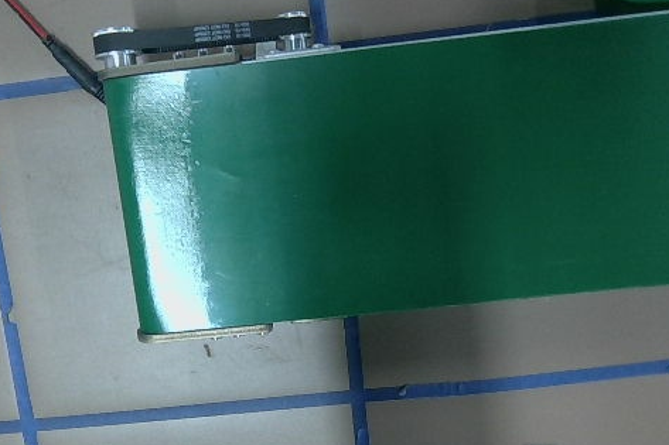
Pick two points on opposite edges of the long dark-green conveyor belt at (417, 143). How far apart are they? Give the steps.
Actual size ≈ 14.6 cm
Edge pixels: (407, 44), (436, 306)
Apparent size = √((436 − 407)² + (306 − 44)²) = 264 px
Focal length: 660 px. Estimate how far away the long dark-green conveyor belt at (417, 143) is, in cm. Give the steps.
Depth = focal length × actual size / apparent size = 660 × 14.6 / 264 = 36.5 cm
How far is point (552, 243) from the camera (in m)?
0.367
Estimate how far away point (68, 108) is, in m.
0.439
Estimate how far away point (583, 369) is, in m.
0.452
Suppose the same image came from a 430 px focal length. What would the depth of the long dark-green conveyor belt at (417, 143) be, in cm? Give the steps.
Depth = focal length × actual size / apparent size = 430 × 14.6 / 264 = 23.8 cm
